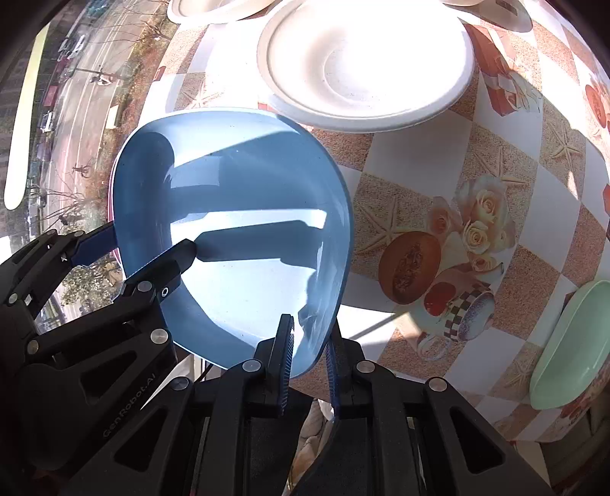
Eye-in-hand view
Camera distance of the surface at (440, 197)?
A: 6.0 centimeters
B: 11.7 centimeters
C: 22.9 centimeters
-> B
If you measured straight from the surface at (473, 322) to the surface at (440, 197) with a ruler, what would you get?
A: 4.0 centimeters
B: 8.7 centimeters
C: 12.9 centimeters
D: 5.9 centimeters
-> B
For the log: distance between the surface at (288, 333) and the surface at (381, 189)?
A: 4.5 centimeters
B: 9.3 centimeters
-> B
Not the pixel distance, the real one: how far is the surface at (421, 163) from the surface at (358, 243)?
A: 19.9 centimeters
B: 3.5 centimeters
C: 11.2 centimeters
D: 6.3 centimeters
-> D
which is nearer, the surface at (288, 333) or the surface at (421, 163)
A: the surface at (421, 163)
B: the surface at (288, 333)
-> B
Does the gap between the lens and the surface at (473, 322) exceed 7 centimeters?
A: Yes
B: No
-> A
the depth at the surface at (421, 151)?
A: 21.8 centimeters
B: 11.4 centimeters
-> B
